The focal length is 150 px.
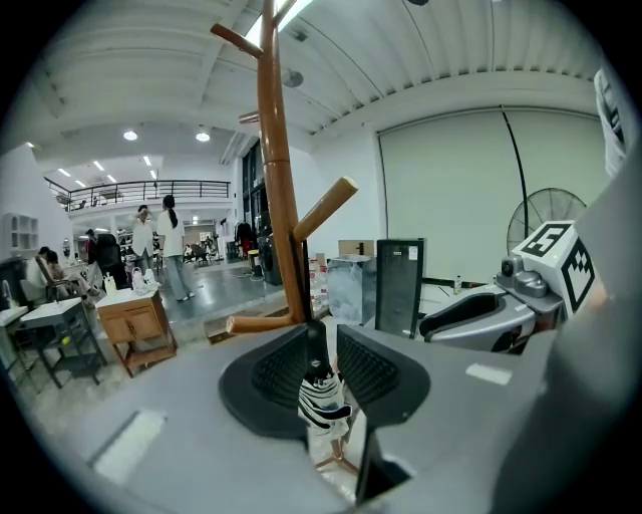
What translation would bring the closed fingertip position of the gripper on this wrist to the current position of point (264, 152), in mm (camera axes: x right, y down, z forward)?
(-73, -165, 30)

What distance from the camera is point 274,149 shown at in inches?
5.44

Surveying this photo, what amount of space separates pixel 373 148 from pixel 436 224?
126.1cm

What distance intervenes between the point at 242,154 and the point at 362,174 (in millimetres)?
5366

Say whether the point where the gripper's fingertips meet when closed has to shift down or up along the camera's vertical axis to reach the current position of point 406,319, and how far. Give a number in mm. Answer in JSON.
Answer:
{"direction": "down", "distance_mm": 494}

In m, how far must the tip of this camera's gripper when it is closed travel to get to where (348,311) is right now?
1.753

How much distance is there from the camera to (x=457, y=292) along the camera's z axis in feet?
4.422

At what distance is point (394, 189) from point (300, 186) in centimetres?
170.2

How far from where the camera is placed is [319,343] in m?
0.150

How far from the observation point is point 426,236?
163.3 cm

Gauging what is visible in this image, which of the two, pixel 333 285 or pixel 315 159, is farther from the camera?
pixel 315 159

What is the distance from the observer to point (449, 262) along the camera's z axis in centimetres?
148.0

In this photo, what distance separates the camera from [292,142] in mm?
2000

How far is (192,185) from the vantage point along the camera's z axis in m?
4.515

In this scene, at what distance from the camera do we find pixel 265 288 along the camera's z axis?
2303 millimetres

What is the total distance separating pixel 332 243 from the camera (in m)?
2.393

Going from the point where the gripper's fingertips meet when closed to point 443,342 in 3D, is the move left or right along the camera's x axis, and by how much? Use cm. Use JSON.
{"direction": "right", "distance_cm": 9.8}

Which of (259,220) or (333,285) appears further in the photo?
(259,220)

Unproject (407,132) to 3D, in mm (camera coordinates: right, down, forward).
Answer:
(1084, -1588, 1491)

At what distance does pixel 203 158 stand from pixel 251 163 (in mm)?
2402

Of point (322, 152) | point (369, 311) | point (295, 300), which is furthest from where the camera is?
point (322, 152)

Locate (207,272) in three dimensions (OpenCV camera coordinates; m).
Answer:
(-3.035, 0.473, 3.345)

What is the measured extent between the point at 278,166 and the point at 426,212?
1.977m

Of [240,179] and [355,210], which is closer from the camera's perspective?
[355,210]

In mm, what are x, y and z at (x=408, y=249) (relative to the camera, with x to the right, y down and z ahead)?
(635, -37, 1049)

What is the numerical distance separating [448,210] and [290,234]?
6.513 feet

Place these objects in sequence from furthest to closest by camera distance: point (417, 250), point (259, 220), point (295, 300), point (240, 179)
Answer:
point (240, 179)
point (259, 220)
point (417, 250)
point (295, 300)
